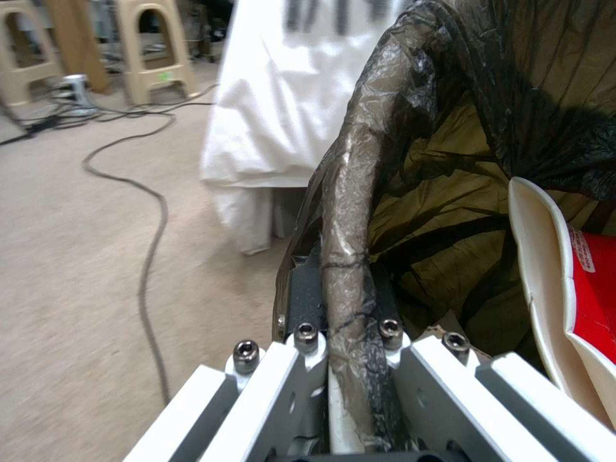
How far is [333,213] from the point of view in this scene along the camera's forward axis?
121 millimetres

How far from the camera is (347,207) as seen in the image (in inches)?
4.76

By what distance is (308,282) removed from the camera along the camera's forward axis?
0.129m
